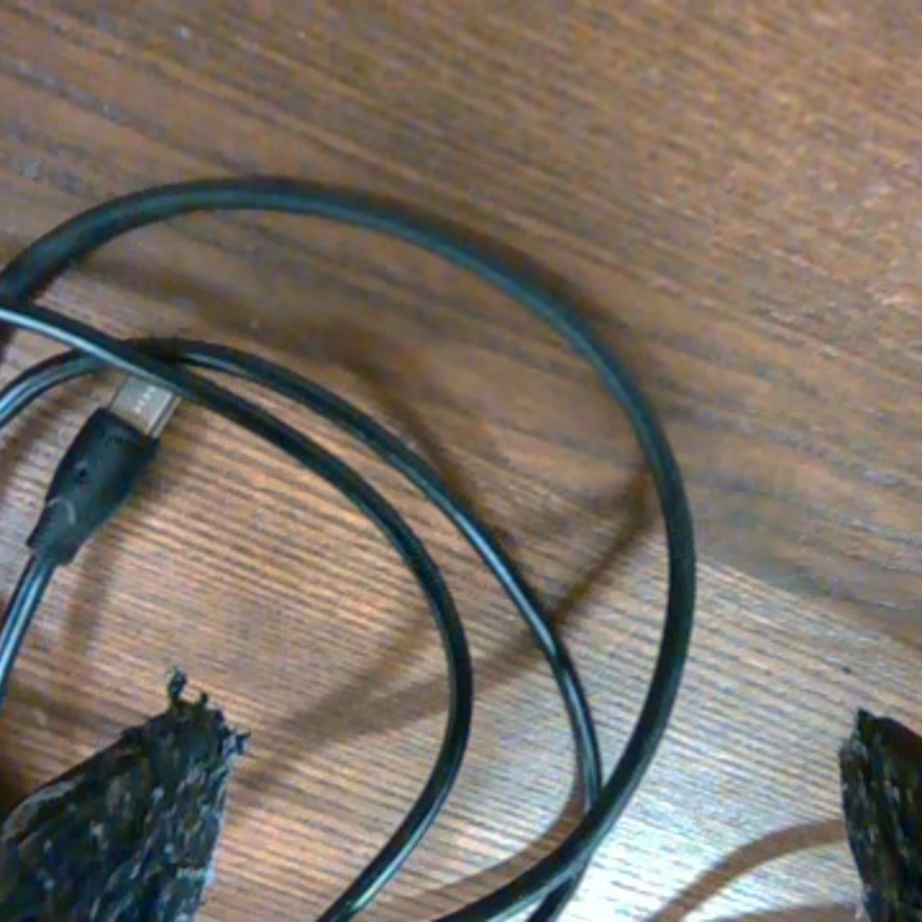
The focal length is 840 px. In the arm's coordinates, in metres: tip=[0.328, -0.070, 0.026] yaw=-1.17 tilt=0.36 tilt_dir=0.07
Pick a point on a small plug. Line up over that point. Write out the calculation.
Small plug: at (98, 472)
Spot straight below the gripper: (519, 649)
Error right in the image: about -0.059 m
Error up in the image: about 0.029 m
Image right, in the arm's axes = (cos(yaw), sin(yaw)) = (cos(-1.17), sin(-1.17)) = (0.390, -0.921)
Image up, in the arm's axes = (-sin(yaw), cos(yaw)) = (0.921, 0.390)
Move = error right * image right + error up * image up = -0.059 * (0.390, -0.921) + 0.029 * (0.921, 0.390) = (0.004, 0.066) m
New position = tip + move = (0.328, -0.070) + (0.004, 0.066) = (0.332, -0.004) m
Length of the move = sqrt(0.004^2 + 0.066^2) = 0.066 m
Lined up before the move (within 0.02 m)? 0.066 >= 0.02, so no
